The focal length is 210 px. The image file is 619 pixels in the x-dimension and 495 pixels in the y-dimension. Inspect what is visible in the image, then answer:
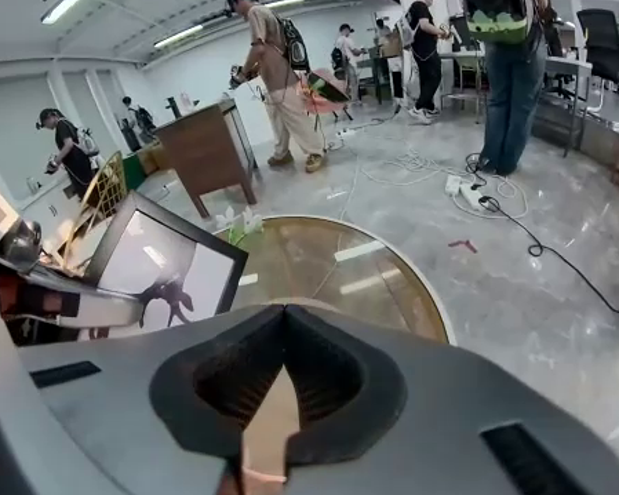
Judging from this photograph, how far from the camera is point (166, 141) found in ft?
3.439

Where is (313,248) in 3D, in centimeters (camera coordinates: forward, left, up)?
(44.3, -0.9, -0.3)

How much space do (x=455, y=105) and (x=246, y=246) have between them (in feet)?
11.693

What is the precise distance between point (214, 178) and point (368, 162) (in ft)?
3.973

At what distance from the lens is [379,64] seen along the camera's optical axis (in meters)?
2.866

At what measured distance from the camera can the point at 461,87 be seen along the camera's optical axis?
199.1 cm

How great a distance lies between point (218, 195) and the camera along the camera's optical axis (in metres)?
1.744

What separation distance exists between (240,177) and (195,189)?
1.169 feet

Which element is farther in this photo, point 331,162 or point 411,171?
point 331,162

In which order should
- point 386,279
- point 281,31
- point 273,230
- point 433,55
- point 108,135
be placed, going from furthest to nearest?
point 108,135 > point 433,55 > point 281,31 > point 273,230 > point 386,279

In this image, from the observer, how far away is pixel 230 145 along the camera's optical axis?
1.162 metres

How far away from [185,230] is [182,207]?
1.907 m

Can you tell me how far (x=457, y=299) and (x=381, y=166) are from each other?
3.728ft

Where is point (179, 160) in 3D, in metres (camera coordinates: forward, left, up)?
(1.156, 0.867, 0.560)

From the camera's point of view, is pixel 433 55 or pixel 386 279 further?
pixel 433 55

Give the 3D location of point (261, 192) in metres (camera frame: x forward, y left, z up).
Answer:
(1.602, 0.385, 0.437)

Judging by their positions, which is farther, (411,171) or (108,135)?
(108,135)

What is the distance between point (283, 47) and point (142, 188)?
300.6 cm

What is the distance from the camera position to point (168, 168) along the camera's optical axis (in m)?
3.126

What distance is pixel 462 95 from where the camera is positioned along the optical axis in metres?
1.820

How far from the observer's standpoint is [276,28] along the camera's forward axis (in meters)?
0.981

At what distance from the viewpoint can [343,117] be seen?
110.41 inches

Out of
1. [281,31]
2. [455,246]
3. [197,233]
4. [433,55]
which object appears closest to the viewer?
[197,233]
